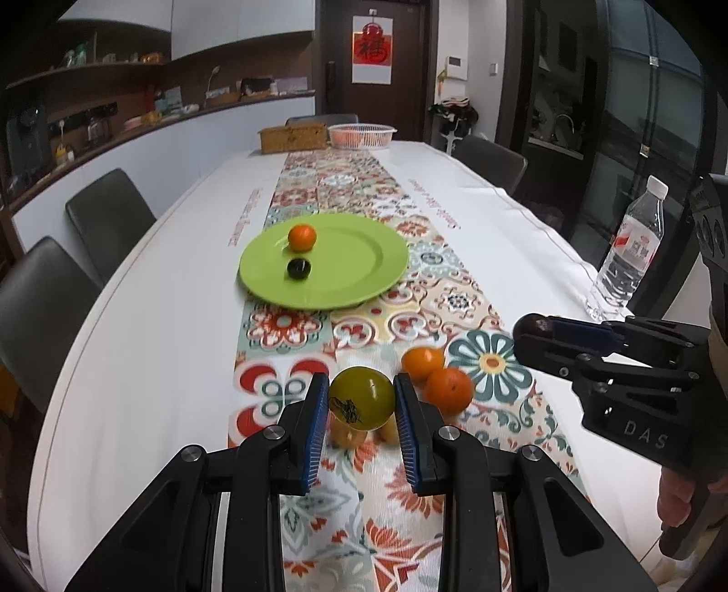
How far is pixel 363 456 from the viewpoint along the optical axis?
0.188 m

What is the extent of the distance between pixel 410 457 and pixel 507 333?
0.249 m

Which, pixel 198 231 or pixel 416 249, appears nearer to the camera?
pixel 416 249

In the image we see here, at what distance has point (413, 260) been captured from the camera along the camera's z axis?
1.225 ft

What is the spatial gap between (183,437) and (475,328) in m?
0.306

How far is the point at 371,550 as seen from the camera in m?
0.135

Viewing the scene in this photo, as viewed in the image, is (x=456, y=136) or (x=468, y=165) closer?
(x=468, y=165)

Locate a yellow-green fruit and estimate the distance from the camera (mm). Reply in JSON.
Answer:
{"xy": [361, 399], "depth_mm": 103}

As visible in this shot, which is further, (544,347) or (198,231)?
(198,231)

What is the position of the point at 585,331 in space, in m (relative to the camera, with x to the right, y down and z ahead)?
(0.136, 0.013, 0.128)

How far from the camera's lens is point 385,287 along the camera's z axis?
0.975 feet

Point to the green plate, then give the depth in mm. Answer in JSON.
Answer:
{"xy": [364, 264], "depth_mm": 352}

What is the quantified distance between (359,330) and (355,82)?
7.785ft

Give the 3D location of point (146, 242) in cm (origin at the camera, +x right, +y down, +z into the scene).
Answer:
(-43.5, -13.5, 43.4)

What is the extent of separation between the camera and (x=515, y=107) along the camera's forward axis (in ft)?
4.294

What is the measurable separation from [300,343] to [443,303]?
0.537 feet

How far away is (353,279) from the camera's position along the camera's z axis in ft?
1.081

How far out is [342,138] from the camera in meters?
0.872

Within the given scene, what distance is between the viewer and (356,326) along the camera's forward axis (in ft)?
0.930
